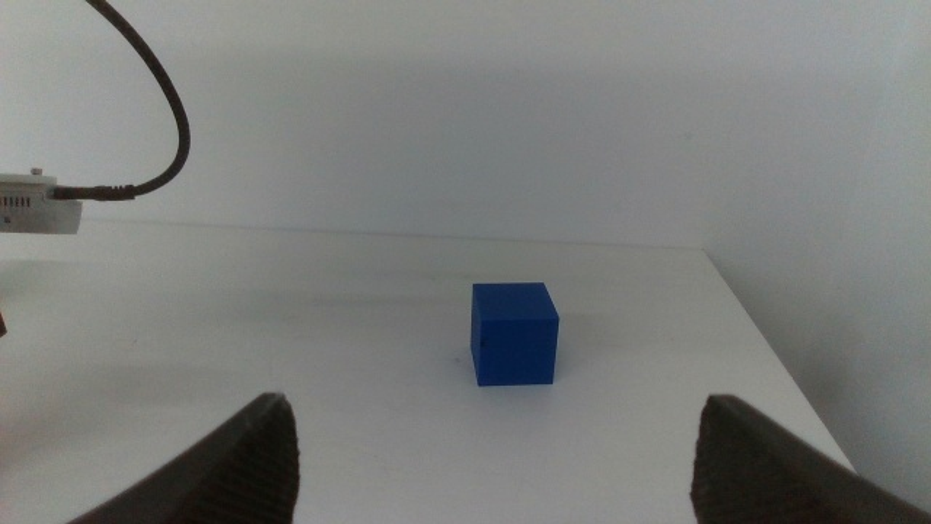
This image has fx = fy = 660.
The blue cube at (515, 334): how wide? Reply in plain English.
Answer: Maybe 5.5 cm.
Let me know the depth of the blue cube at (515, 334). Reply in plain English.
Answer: Somewhere near 41.5 cm.
